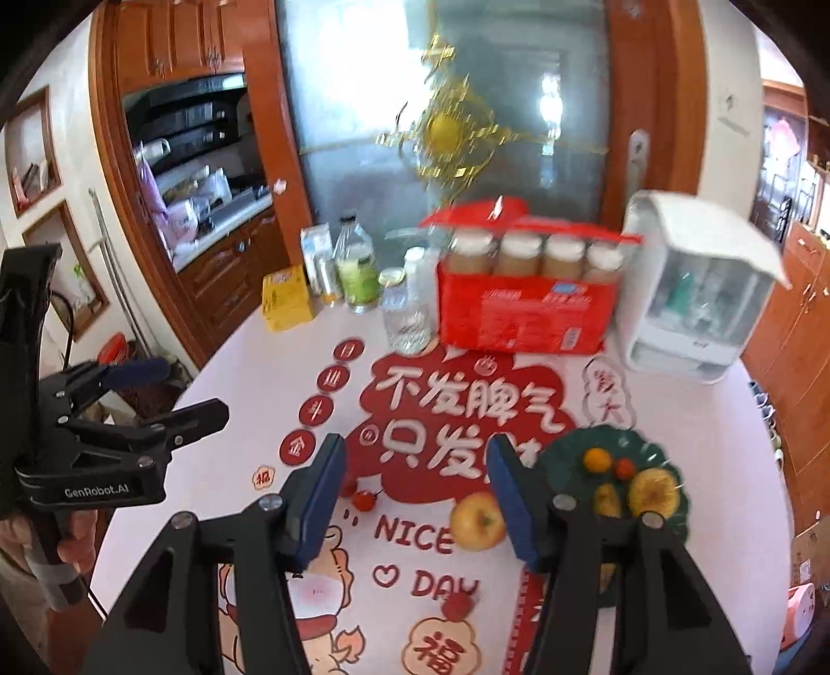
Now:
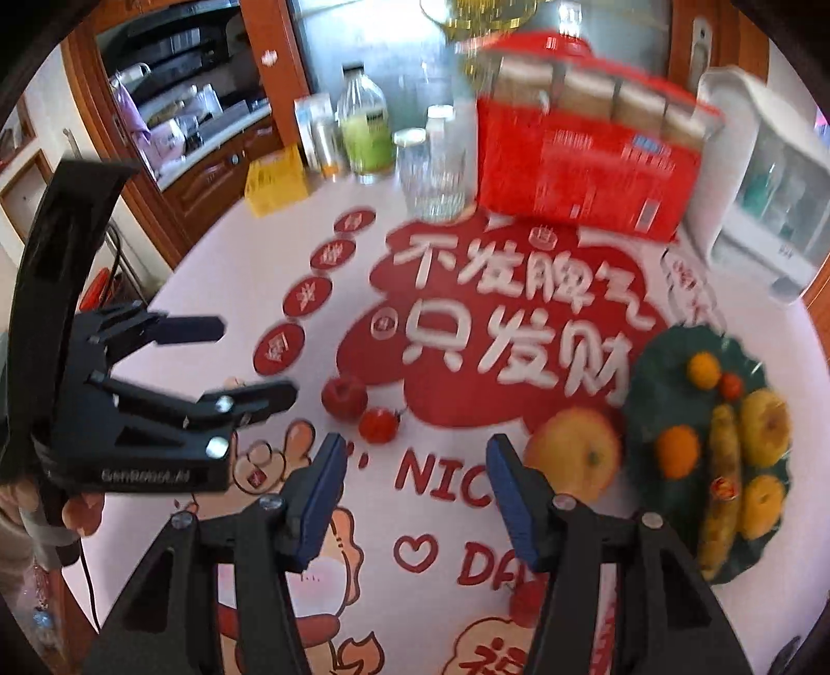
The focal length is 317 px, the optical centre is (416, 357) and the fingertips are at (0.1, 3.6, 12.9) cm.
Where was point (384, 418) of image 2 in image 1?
[368, 496]
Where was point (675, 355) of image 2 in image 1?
[574, 450]
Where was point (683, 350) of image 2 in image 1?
[581, 446]
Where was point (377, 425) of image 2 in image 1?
[363, 500]
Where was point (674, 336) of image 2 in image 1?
[576, 436]
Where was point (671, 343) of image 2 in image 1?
[572, 442]
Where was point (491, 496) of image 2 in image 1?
[433, 543]
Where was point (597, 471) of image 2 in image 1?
[490, 529]
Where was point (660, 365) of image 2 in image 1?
[561, 459]
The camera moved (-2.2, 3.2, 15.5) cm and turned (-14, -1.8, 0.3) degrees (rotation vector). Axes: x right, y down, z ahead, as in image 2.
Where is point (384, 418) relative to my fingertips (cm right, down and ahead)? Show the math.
Same point in image 1: (368, 496)
Lens distortion: small
Corrected for the turn = (368, 496) rotated by (14, 1.8, -0.3) degrees = (382, 411)
Disparity in y = 411 - 418 = -7 px, too small to triangulate
Depth by eye ≈ 21.7 cm
Right of the camera = (x - centre x) * depth / focal length = (384 - 416) * 21.7 / 317 = -2.2 cm
Down from the camera = (y - centre y) * depth / focal length = (418 - 357) * 21.7 / 317 = 4.2 cm
From the fingertips = (right, down, depth) - fingertips = (-2.2, 4.2, 21.7) - (0.1, 3.6, 12.9) = (-2.3, 0.6, 8.8) cm
Between the fingers? no
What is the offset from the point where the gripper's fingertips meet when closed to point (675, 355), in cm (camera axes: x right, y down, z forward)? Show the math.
Same point in image 1: (574, 450)
Lens distortion: too large to triangulate
Depth by eye ≈ 21.6 cm
Right of the camera ≈ 23.5 cm
Down from the camera ≈ -0.1 cm
From the fingertips = (right, down, depth) - fingertips = (23.5, -0.1, 21.6) - (0.1, 3.6, 12.9) = (23.4, -3.7, 8.7) cm
Between the fingers? no
